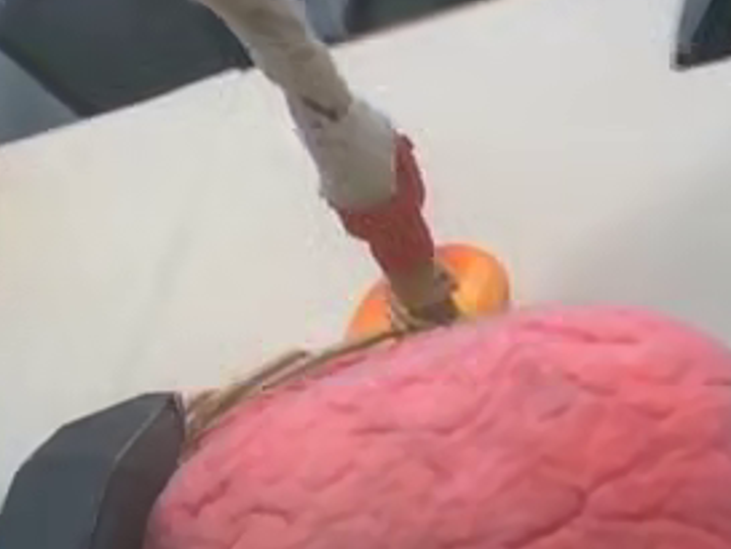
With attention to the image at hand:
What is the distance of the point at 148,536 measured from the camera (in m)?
0.076

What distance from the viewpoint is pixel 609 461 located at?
6.7 centimetres

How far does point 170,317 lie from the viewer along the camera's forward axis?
0.561 meters

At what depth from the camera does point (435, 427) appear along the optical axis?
0.072 meters

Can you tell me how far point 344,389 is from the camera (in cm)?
7.9

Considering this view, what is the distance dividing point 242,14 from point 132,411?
129 mm

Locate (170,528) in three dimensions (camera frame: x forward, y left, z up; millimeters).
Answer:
(75, 14, -18)

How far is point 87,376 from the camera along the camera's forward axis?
0.536m

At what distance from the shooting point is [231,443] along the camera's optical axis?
7.8 cm

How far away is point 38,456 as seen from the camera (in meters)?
0.080

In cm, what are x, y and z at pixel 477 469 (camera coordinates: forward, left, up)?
(6.8, -0.7, -1.3)

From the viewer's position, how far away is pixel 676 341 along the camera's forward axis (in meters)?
0.075

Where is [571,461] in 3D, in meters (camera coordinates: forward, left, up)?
(0.067, -0.013, -0.012)
